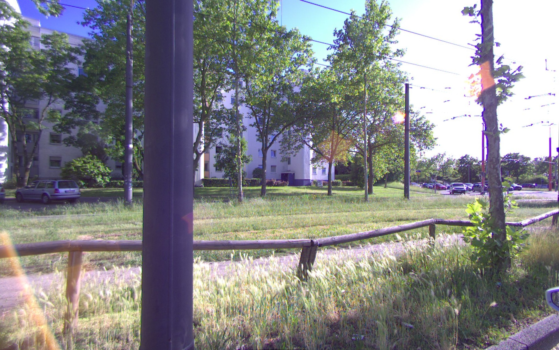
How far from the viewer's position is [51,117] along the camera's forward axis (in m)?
29.2

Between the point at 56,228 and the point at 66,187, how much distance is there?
40.9ft

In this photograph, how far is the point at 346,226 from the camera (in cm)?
819

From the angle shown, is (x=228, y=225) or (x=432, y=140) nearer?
(x=228, y=225)

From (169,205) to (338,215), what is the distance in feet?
20.6

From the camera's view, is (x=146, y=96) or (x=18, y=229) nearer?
(x=146, y=96)

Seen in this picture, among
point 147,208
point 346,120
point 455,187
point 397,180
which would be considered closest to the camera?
point 147,208

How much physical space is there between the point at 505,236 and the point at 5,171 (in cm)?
4104

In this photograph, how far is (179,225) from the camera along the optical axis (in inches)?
313

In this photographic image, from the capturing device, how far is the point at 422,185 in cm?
5654

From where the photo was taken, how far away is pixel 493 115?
14.1ft

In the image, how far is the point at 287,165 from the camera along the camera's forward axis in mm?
54640

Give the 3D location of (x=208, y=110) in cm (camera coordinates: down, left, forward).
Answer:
(-502, 579, 2272)

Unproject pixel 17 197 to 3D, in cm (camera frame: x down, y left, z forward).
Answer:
(126, 1677, 1821)

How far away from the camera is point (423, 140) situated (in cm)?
3132

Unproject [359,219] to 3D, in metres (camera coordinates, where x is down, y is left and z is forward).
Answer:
(1.40, -2.69, 9.97)

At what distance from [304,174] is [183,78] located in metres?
50.3

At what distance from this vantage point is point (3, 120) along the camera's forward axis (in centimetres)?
2948

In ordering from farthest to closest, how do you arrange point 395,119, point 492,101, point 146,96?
point 395,119 → point 492,101 → point 146,96

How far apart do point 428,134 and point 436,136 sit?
187cm

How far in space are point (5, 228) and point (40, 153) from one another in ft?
113

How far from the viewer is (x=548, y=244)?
5402mm

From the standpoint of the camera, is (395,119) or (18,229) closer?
(18,229)
